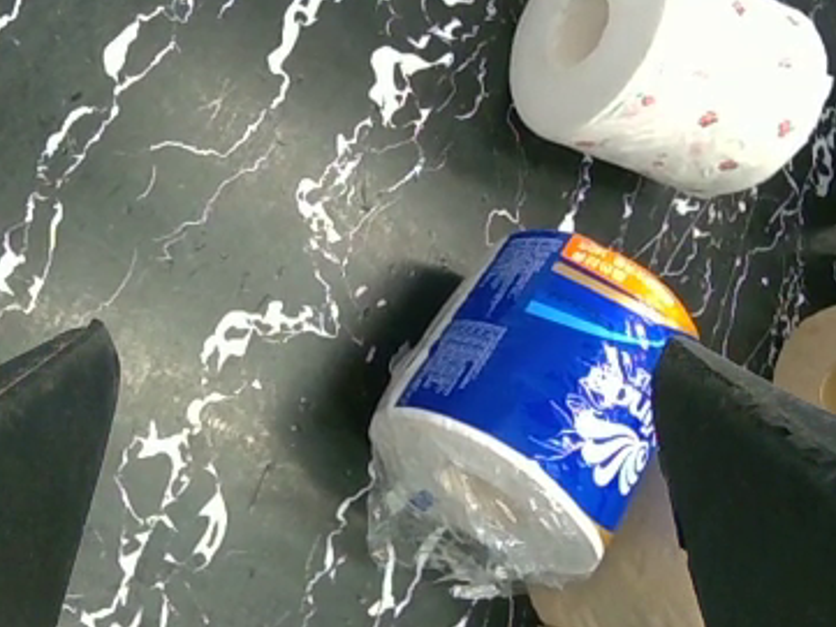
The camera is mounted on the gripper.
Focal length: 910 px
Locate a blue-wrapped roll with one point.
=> (533,392)
